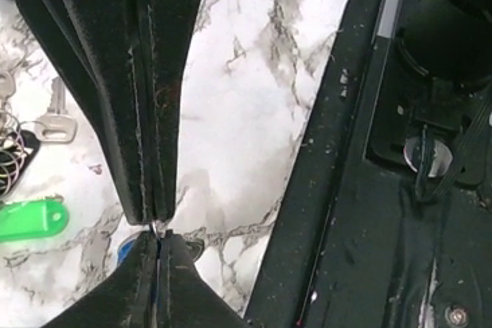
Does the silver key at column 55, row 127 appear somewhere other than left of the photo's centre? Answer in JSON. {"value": "no"}
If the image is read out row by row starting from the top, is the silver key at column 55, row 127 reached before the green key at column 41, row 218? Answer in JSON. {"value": "yes"}
